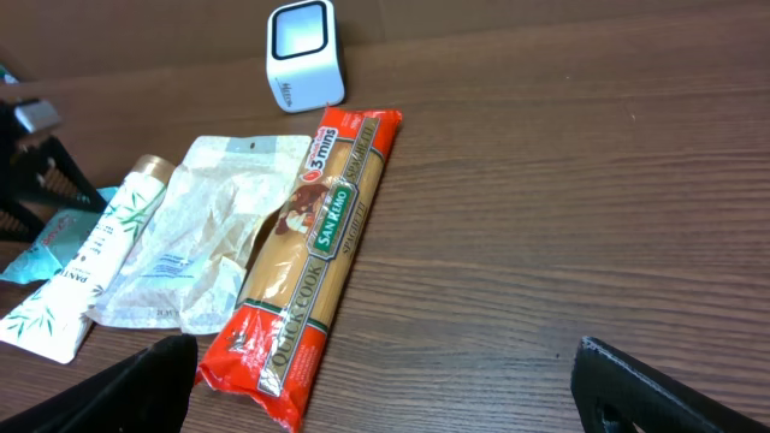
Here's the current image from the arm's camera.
Q: Forward distance along the tool axis, fingertips to the teal packet at (49, 254)? Answer in centimeters.
A: 25.8 centimeters
Q: Which way to the teal packet at (49, 254) from the tool tip, left or right?
A: Left
Q: From the tips of the fingers, how far is it to the long packet at (262, 355)? Answer in centimeters.
A: 20.0 centimeters
